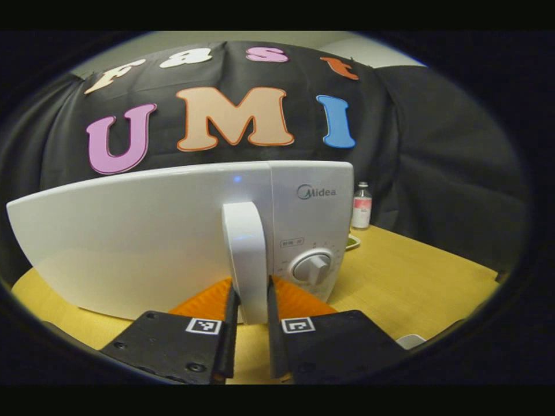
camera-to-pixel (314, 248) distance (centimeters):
15.6
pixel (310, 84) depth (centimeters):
51.8
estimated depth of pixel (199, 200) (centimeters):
11.9
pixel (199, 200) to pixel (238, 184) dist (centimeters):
3.1
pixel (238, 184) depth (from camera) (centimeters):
12.4
